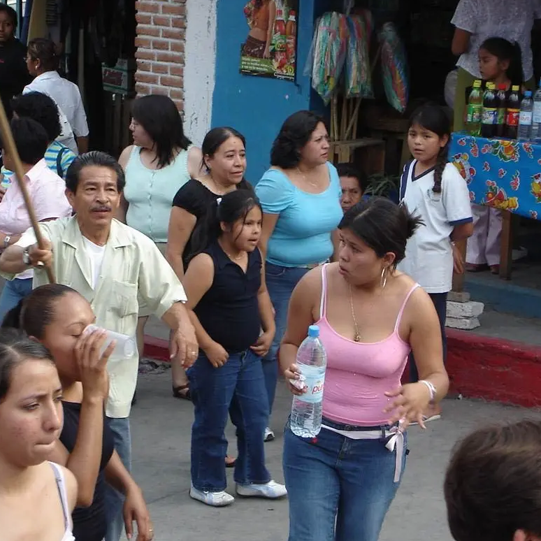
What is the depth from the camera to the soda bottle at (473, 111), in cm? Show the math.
Edge pixels: (476, 79), (472, 135)
Physical size across the line of sight: about 36.5 cm
Size in pixels = sqrt((476 - 472)^2 + (135 - 79)^2) = 56 px
Focal length: about 1240 px
Distance = focal length * physical size / size in pixels = 1240 * 36.5 / 56 = 808.2 cm
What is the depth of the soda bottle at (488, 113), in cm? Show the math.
Edge pixels: (491, 82), (488, 137)
Physical size across the line of sight: about 35.7 cm
Size in pixels = sqrt((491 - 488)^2 + (137 - 82)^2) = 55 px
Distance = focal length * physical size / size in pixels = 1240 * 35.7 / 55 = 804.9 cm
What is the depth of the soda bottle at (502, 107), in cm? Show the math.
Edge pixels: (503, 83), (499, 137)
Physical size across the line of sight: about 34.3 cm
Size in pixels = sqrt((503 - 499)^2 + (137 - 83)^2) = 54 px
Distance = focal length * physical size / size in pixels = 1240 * 34.3 / 54 = 787.6 cm
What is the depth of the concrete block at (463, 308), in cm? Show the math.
Edge pixels: (447, 308), (483, 310)
Physical size across the line of sight: about 24.1 cm
Size in pixels = sqrt((483 - 447)^2 + (310 - 308)^2) = 36 px
Distance = focal length * physical size / size in pixels = 1240 * 24.1 / 36 = 830.1 cm
